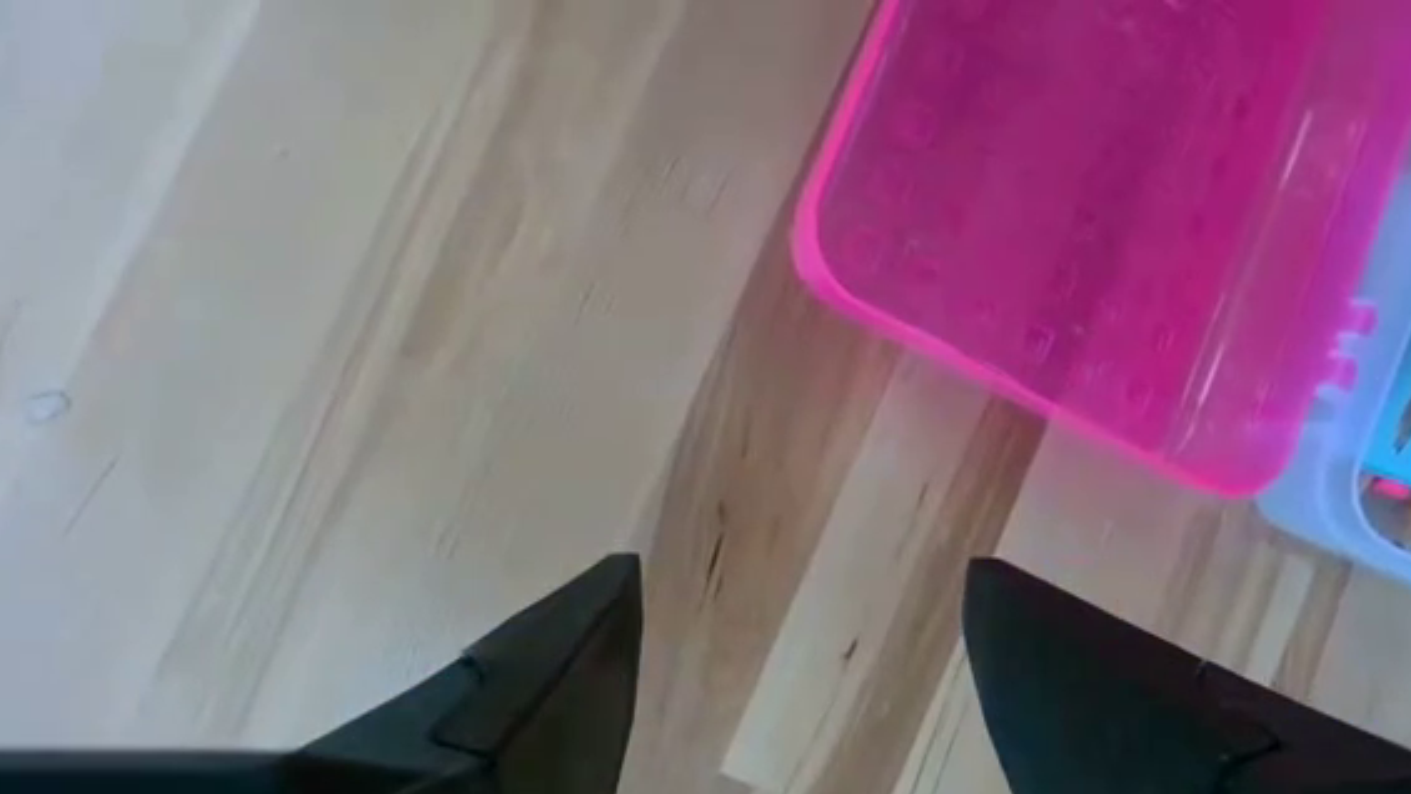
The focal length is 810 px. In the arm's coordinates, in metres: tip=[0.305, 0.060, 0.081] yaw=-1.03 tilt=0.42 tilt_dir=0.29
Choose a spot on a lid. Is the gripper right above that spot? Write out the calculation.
Lid: at (1140, 225)
Where the gripper would land: (744, 554)
Gap right in the picture: about 0.112 m
Gap up in the picture: about 0.089 m
Picture right, in the arm's axes = (cos(yaw), sin(yaw)) = (cos(-1.03), sin(-1.03)) = (0.515, -0.857)
Picture up, in the arm's axes = (-sin(yaw), cos(yaw)) = (0.857, 0.515)
Move = gap right * picture right + gap up * picture up = 0.112 * (0.515, -0.857) + 0.089 * (0.857, 0.515) = (0.134, -0.050) m
Goal = tip + move = (0.305, 0.060) + (0.134, -0.050) = (0.439, 0.010) m
Distance to move = sqrt(0.134^2 + (-0.050)^2) = 0.143 m
Lined up (within 0.02 m)? 0.143 >= 0.02, so no
